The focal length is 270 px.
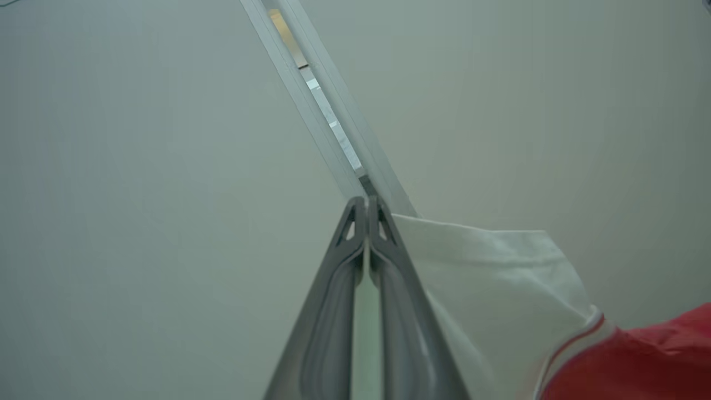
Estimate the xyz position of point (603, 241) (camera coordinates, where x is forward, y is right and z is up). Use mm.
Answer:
(420, 400, -83)

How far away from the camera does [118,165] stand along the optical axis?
1.227 feet

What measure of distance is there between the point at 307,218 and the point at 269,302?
0.125 m

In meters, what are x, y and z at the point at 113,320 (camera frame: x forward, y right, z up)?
(0.343, -0.323, -0.174)

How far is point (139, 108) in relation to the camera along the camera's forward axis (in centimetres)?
38.7

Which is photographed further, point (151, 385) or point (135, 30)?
point (135, 30)

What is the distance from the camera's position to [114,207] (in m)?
0.366

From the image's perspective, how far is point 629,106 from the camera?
1.538ft

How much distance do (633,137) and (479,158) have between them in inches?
11.86

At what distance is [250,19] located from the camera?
408mm

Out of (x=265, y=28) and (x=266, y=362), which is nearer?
(x=266, y=362)

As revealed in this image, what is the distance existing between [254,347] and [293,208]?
194 mm

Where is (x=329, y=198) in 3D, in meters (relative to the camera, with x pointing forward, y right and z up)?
(0.399, -0.038, -0.011)

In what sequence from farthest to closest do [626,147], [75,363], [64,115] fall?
[626,147]
[64,115]
[75,363]

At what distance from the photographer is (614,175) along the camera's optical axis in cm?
44.2

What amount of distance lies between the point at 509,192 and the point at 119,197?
1.894ft

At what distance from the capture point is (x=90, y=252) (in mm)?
353

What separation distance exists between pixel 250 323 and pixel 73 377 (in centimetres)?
24.1

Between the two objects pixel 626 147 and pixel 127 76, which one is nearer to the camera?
pixel 127 76

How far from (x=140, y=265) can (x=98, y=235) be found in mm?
74

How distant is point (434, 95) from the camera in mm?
440

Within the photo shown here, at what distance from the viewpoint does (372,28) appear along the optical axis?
449 mm

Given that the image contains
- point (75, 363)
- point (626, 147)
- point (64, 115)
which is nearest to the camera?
point (75, 363)
